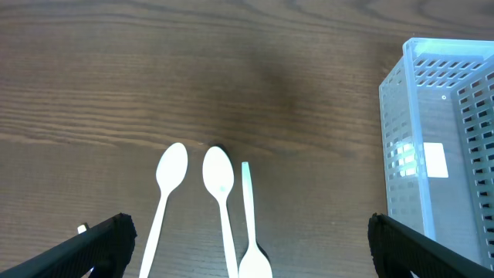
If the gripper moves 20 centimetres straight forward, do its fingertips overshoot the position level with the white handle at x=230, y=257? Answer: yes
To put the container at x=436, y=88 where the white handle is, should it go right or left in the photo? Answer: left
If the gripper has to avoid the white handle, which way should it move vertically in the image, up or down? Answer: up
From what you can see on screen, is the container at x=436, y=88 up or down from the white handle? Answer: up
